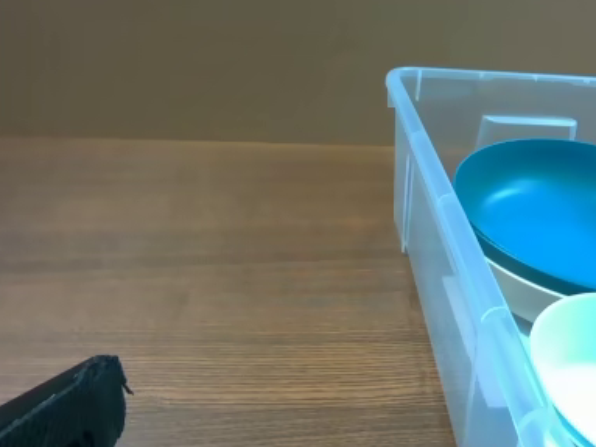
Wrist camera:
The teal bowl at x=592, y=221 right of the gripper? yes
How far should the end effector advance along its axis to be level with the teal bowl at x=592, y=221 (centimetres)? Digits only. 30.8
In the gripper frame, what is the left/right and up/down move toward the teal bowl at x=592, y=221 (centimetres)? right: 19.0, then down: 13.2
